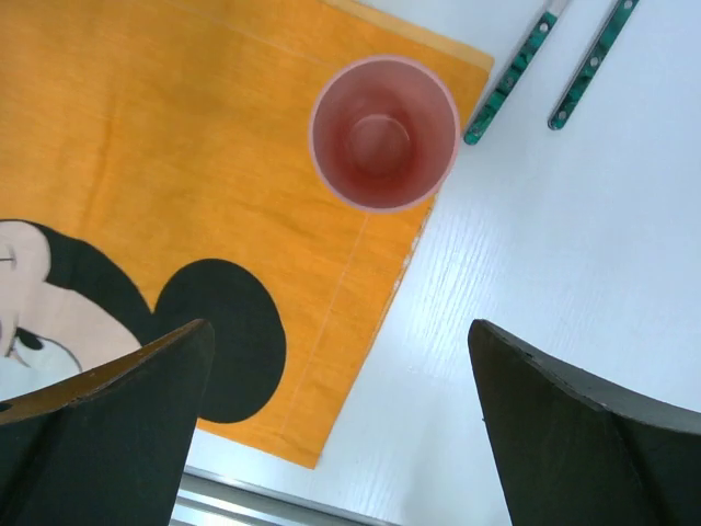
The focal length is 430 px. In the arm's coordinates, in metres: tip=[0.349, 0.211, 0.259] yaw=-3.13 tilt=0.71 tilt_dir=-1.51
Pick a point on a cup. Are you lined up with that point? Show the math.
Cup: pixel (386, 121)
Spot straight below the gripper: (353, 245)
Gap right in the picture: about 0.026 m
Gap up in the picture: about 0.107 m
Picture right, in the arm's axes = (cos(yaw), sin(yaw)) = (cos(-3.13), sin(-3.13)) = (-1.000, -0.012)
Picture up, in the arm's axes = (-sin(yaw), cos(yaw)) = (0.012, -1.000)
Move = gap right * picture right + gap up * picture up = 0.026 * (-1.000, -0.012) + 0.107 * (0.012, -1.000) = (-0.025, -0.107) m
New position = tip + move = (0.349, 0.211) + (-0.025, -0.107) = (0.324, 0.104) m
Length of the move = sqrt((-0.025)^2 + (-0.107)^2) = 0.110 m
Lined up (within 0.02 m)? 0.110 >= 0.02, so no
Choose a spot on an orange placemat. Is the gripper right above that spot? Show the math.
Orange placemat: pixel (164, 199)
Spot straight below the gripper: (353, 245)
Gap right in the picture: about -0.170 m
Gap up in the picture: about 0.038 m
Picture right, in the arm's axes = (cos(yaw), sin(yaw)) = (cos(-3.13), sin(-3.13)) = (-1.000, -0.012)
Picture up, in the arm's axes = (-sin(yaw), cos(yaw)) = (0.012, -1.000)
Move = gap right * picture right + gap up * picture up = -0.170 * (-1.000, -0.012) + 0.038 * (0.012, -1.000) = (0.170, -0.036) m
New position = tip + move = (0.349, 0.211) + (0.170, -0.036) = (0.519, 0.175) m
Length of the move = sqrt(0.170^2 + (-0.036)^2) = 0.174 m
Lined up (within 0.02 m)? 0.174 >= 0.02, so no
